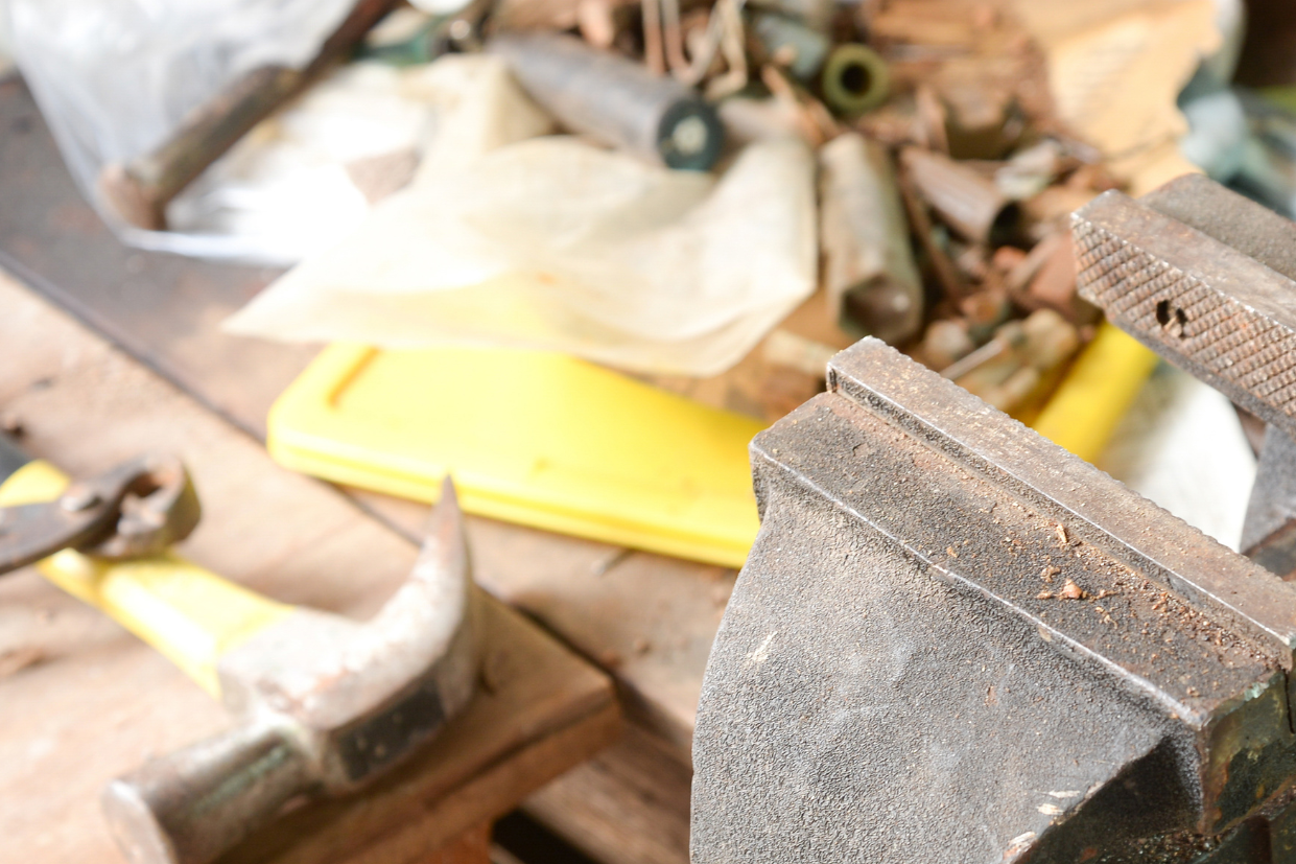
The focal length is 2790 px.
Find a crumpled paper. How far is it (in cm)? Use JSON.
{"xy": [567, 259], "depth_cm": 82.1}
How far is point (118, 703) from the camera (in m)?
0.771
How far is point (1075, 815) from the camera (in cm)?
53.1
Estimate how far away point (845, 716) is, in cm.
55.2
